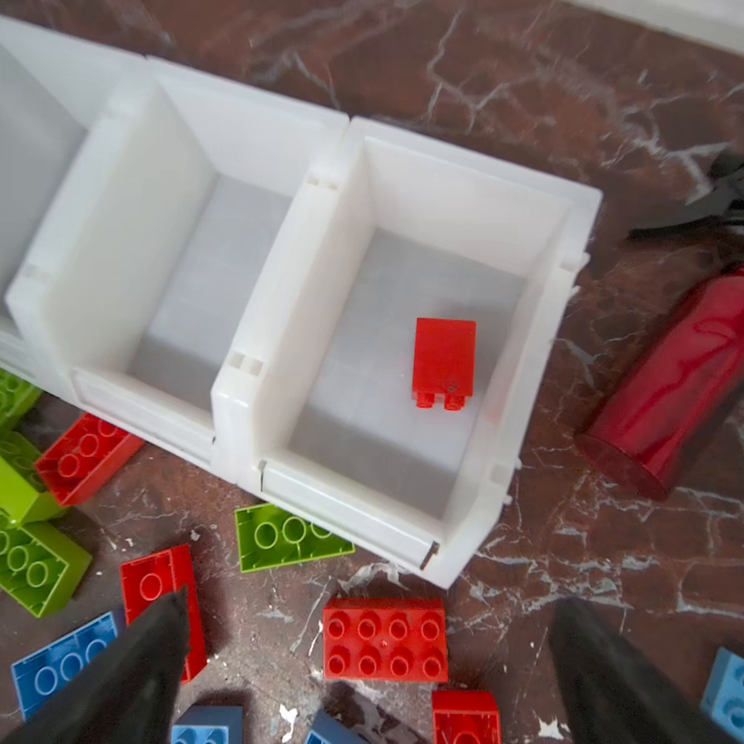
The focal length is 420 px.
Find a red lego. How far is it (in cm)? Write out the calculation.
Pixel: (385, 637)
Endpoints: (325, 640), (445, 641)
Size in the image = sqrt((445 - 325)^2 + (641 - 640)^2) = 120 px
True size ≈ 6.2 cm
Distance = focal length * true size / size in the image = 420 * 6.2 / 120 = 21.7 cm
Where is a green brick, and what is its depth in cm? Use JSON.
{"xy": [29, 559], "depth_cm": 24.6}
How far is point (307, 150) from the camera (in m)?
0.227
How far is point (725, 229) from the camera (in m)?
0.250
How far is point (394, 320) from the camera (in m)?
0.260
